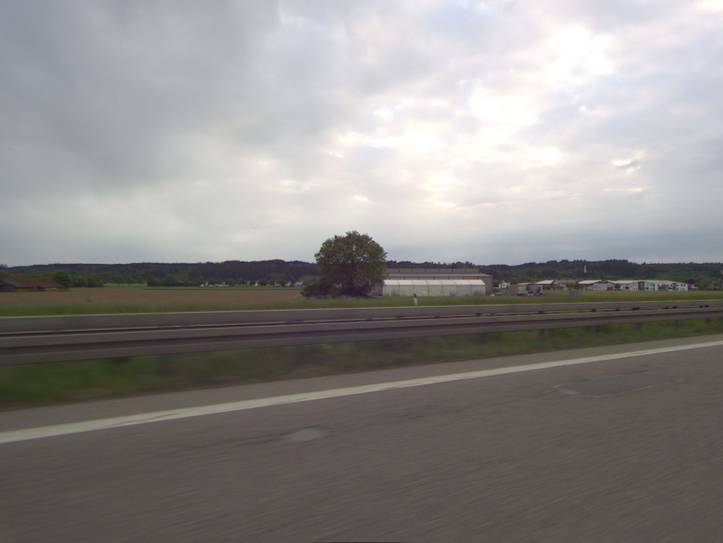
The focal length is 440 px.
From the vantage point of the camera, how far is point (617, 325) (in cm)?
1295

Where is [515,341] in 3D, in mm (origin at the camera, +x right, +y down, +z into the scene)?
(3340, 1449, 9588)

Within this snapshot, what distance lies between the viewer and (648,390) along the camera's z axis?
19.7 ft

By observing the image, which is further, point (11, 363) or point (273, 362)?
point (273, 362)

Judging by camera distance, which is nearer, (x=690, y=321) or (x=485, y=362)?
(x=485, y=362)

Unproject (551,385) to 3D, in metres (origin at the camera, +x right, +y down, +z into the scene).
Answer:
(2.66, 1.53, 6.18)

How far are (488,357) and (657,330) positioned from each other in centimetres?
684

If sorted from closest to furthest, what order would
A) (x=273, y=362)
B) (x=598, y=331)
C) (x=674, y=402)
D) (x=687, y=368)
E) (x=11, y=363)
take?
(x=11, y=363), (x=674, y=402), (x=273, y=362), (x=687, y=368), (x=598, y=331)

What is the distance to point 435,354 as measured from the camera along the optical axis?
7869 millimetres

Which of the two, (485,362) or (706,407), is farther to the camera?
(485,362)

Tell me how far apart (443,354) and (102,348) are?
5295mm

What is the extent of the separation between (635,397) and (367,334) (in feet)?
12.9

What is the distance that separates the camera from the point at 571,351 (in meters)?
9.12

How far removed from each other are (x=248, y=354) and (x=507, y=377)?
166 inches

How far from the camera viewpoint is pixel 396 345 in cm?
819

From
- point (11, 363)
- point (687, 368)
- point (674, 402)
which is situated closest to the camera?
point (11, 363)

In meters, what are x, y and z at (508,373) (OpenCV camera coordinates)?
(2.27, 1.52, 6.85)

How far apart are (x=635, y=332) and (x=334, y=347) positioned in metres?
8.38

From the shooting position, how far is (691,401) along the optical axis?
17.9ft

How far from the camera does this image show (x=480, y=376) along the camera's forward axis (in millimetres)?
6713

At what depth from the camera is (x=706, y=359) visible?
27.5ft

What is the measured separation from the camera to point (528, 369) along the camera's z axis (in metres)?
7.32

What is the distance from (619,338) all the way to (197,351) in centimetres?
969
